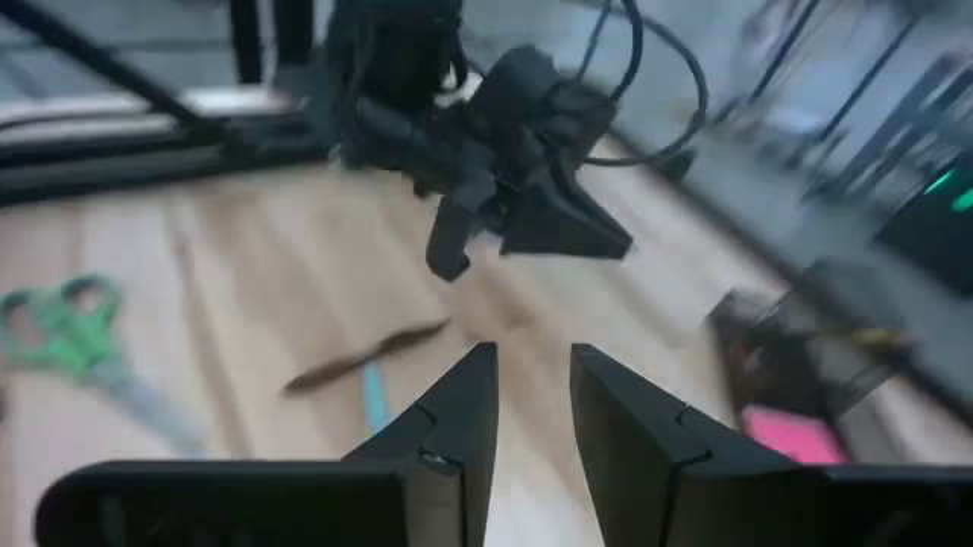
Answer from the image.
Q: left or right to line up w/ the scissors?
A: left
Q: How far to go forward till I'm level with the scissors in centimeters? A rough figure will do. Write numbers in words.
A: twenty centimetres
